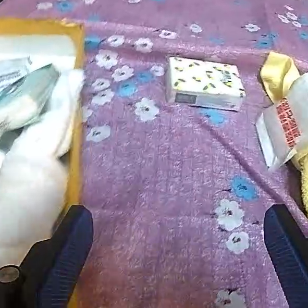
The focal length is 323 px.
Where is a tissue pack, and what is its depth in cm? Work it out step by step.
Position in the image: (205, 91)
Opposite edges: (167, 79), (244, 90)
Size in the image = √((244 − 167)² + (90 − 79)²) = 78 px
Real size ≈ 7.5 cm
Distance from the camera = focal length × real size / size in the image = 323 × 7.5 / 78 = 31.1 cm
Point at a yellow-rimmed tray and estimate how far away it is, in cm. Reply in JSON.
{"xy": [76, 117], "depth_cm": 21.1}
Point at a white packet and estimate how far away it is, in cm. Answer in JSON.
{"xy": [295, 117], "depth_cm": 26.7}
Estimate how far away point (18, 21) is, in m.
0.287
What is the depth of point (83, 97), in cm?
29.3
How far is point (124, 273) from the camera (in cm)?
19.0
